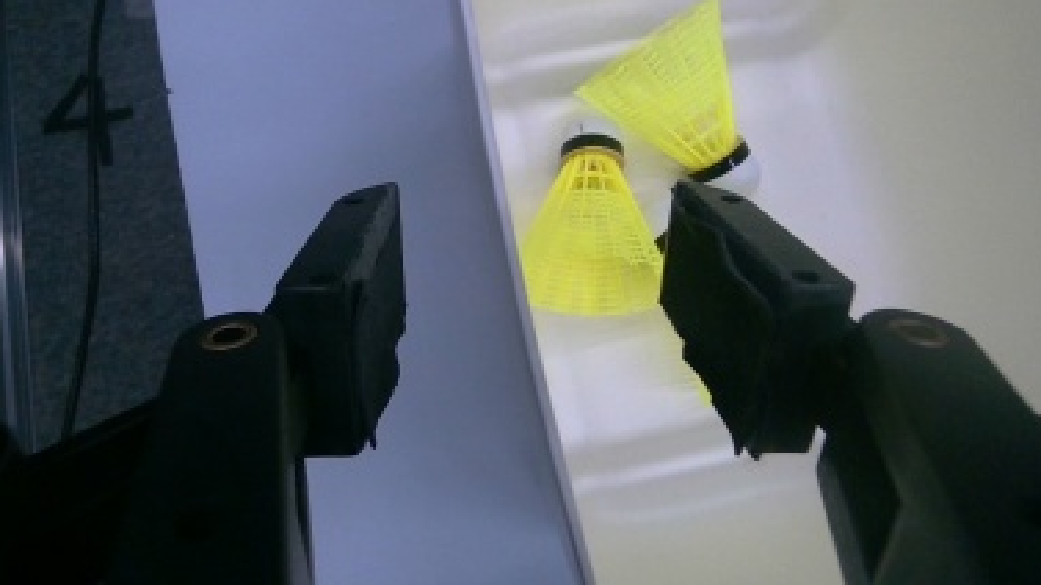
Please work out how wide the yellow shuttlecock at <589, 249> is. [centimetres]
4.3

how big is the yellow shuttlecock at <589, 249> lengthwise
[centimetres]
7.5

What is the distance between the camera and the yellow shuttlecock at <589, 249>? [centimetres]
23.1

